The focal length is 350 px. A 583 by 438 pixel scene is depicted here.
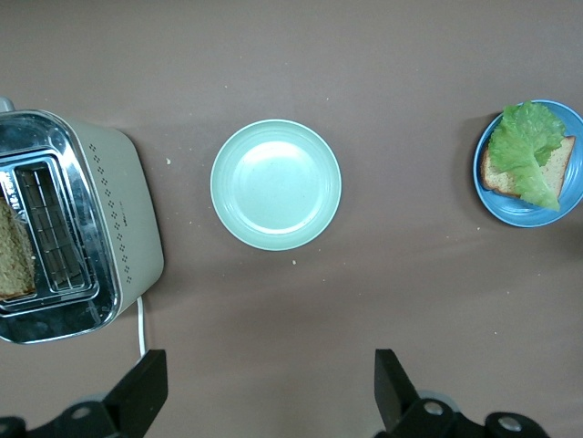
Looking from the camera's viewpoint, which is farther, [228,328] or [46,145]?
[228,328]

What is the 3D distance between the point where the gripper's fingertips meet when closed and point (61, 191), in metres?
0.325

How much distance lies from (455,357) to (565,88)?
0.478 m

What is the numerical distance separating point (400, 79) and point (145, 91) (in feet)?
1.285

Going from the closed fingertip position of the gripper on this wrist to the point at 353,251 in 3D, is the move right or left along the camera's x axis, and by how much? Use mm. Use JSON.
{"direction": "right", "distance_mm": 108}

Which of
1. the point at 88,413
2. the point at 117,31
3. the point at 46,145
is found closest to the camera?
the point at 88,413

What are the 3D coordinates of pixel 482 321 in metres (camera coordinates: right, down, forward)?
(0.328, 0.172, 0.611)

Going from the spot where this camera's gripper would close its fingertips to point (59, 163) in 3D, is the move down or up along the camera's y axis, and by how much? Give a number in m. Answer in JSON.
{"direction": "up", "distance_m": 0.124}

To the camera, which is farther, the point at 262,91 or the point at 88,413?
the point at 262,91

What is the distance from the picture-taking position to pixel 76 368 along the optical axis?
58.6 cm

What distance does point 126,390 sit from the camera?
0.383 ft

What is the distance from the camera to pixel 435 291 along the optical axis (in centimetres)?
59.9

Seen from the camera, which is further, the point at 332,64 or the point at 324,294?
the point at 324,294

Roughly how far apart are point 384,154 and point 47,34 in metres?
0.534

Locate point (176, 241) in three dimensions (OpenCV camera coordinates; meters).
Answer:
(-0.189, 0.030, 0.566)

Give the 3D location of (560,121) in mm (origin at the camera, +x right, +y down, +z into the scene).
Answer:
(405, -154, 532)

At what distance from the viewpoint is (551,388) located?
63.6 cm

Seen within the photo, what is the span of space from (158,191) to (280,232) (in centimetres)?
20.2

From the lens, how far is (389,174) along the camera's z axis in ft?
1.860

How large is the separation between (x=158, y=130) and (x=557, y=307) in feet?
2.410

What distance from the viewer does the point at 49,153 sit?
36.2 cm

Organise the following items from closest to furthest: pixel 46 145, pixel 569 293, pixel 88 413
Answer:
pixel 88 413 → pixel 46 145 → pixel 569 293

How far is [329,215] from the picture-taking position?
55.2 centimetres

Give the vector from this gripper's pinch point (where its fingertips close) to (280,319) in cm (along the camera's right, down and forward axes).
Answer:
(-1.4, 10.0, 42.9)

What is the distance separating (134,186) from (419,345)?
0.528 m

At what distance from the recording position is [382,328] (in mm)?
604

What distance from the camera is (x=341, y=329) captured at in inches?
23.65
